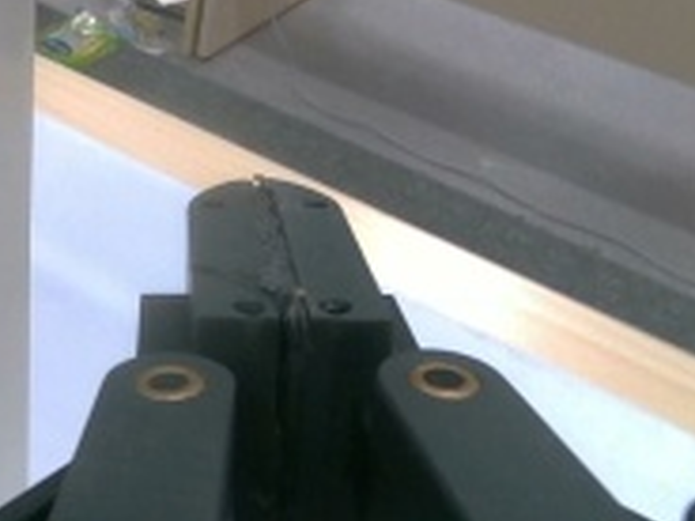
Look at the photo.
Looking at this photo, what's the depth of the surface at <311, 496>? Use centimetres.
8.5 cm
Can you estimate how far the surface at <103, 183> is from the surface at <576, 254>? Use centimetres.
126.9 cm
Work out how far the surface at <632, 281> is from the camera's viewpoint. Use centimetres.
152.3 cm
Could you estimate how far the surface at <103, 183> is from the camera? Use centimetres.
37.6 cm
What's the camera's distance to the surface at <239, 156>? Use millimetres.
446 mm
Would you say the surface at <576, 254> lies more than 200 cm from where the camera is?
no
